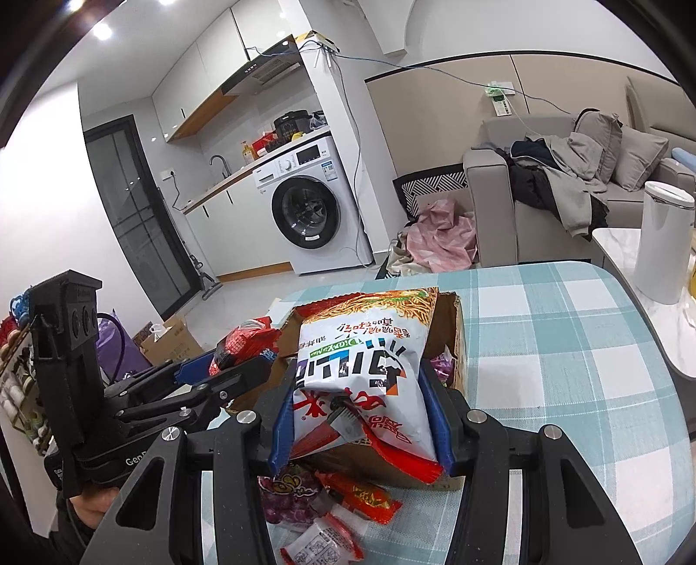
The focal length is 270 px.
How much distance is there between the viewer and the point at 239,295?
2.219 metres

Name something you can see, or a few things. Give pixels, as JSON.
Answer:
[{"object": "cardboard box", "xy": [452, 330]}, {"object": "white cylinder bin", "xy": [660, 239]}]

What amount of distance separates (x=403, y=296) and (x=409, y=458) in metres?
0.069

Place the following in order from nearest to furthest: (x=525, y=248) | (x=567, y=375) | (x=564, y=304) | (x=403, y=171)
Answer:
1. (x=567, y=375)
2. (x=564, y=304)
3. (x=525, y=248)
4. (x=403, y=171)

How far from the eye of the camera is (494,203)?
3.551 feet

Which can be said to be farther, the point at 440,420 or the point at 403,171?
the point at 403,171

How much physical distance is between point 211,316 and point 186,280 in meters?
0.767

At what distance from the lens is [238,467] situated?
0.048 meters

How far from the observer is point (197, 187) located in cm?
242.5

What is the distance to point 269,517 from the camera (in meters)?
0.182

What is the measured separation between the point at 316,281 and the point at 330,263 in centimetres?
17.2

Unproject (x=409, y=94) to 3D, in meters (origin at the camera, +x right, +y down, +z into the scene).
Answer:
(0.371, -1.575, 1.564)

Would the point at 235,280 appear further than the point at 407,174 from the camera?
Yes

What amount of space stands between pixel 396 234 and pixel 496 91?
138.7 cm

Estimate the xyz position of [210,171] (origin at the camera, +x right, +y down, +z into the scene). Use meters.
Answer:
(-1.777, -1.531, 2.524)

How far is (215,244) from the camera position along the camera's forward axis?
2425mm

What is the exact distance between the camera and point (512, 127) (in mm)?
1352

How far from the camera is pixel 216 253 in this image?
249.5 centimetres
